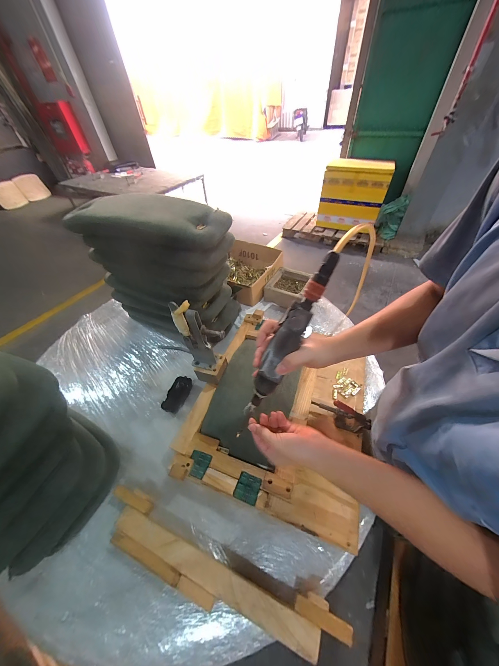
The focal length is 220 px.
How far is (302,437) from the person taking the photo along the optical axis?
386mm

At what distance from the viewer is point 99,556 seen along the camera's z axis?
17.46 inches

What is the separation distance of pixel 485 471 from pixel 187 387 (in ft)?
2.06

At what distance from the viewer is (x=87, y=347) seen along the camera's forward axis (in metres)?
0.82

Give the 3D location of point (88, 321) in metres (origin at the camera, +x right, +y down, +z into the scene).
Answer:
(-0.653, -0.044, 0.904)

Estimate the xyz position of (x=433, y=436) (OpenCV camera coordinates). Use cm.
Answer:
(21.3, 12.0, 25.3)

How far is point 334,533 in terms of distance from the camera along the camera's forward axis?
429 mm

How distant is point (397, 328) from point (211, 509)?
0.53 meters

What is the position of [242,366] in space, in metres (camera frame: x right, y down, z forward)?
(-0.020, 0.095, 0.632)

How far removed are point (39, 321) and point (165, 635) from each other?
2449 millimetres

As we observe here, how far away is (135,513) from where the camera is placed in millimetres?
462

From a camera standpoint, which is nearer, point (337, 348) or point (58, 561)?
point (337, 348)

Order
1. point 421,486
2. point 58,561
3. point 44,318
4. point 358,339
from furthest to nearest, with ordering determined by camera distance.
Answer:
1. point 44,318
2. point 58,561
3. point 358,339
4. point 421,486

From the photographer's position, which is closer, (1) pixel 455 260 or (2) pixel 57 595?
(1) pixel 455 260

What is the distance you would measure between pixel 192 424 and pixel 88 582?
1.059 feet

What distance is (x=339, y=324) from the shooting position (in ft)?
2.70

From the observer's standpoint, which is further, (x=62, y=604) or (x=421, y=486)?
(x=62, y=604)

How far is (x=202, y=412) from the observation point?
0.57 meters

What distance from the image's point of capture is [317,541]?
1.434 feet

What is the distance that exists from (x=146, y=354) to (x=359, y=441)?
27.98 inches

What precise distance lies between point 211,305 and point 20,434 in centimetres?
52.0

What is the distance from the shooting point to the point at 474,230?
27.4cm

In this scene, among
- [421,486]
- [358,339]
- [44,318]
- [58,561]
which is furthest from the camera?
[44,318]
